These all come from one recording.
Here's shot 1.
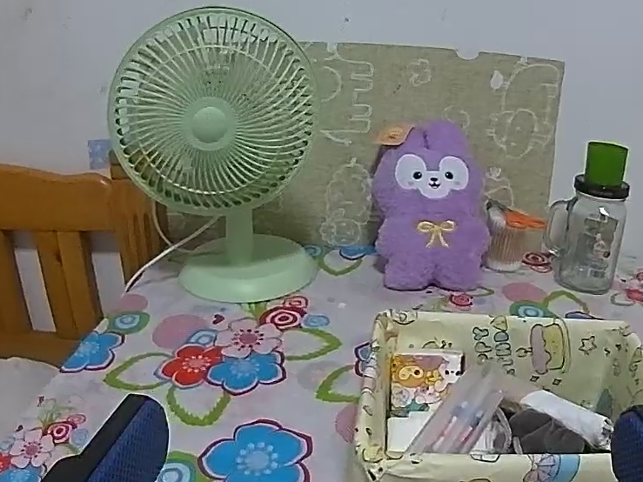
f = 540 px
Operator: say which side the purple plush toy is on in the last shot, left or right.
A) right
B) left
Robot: A
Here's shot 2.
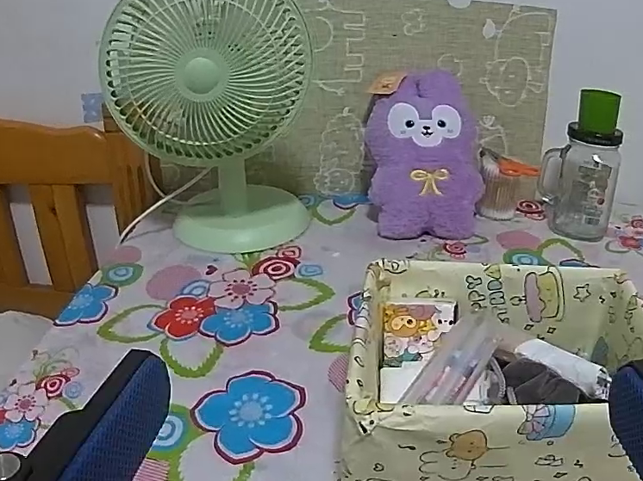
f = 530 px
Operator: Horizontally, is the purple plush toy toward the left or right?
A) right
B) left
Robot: A
